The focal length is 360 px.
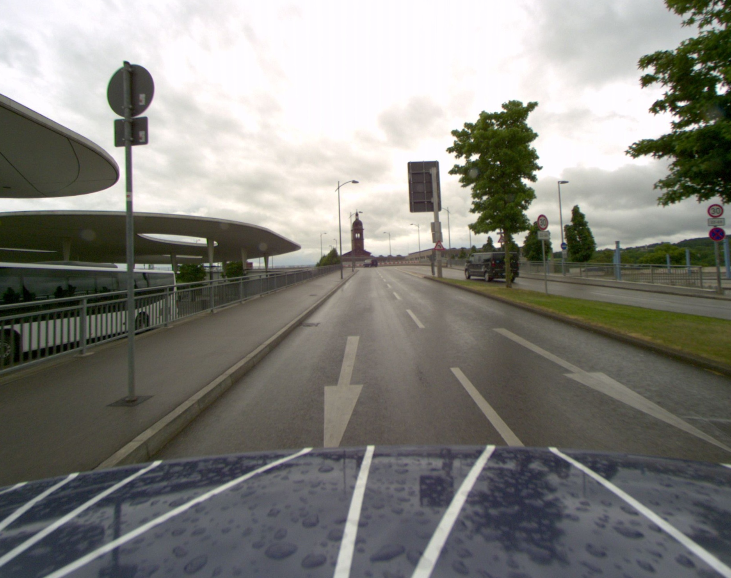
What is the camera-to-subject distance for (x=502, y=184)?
45.4 feet

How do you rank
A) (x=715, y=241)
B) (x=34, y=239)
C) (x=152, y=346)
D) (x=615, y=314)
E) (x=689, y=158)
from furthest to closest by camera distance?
(x=34, y=239) → (x=715, y=241) → (x=615, y=314) → (x=152, y=346) → (x=689, y=158)

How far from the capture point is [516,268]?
68.5 ft

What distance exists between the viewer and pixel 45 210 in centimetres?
2439

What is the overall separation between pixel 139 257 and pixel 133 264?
4.39ft

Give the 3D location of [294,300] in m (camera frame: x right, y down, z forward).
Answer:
(-3.00, 0.45, 15.22)

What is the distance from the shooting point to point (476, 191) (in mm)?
14794

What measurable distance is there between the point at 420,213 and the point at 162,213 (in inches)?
762

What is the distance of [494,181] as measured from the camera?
14180mm

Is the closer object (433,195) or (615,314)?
(615,314)

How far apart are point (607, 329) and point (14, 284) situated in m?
19.1

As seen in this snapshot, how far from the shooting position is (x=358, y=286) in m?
23.6

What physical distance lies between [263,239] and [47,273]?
90.0 feet

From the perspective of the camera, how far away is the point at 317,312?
40.9 ft

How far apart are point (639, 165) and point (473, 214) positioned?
29.9 feet

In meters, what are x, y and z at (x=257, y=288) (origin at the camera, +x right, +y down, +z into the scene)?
(-4.66, -0.05, 15.57)

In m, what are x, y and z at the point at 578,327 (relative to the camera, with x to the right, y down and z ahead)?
(4.42, 0.79, 7.35)

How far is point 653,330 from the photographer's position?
6.90m

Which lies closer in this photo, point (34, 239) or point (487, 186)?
point (487, 186)

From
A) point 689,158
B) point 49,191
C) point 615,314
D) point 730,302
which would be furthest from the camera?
point 49,191

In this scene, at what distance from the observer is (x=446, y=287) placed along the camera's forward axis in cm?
1888

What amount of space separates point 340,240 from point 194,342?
2378 centimetres

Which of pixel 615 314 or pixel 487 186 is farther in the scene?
pixel 487 186
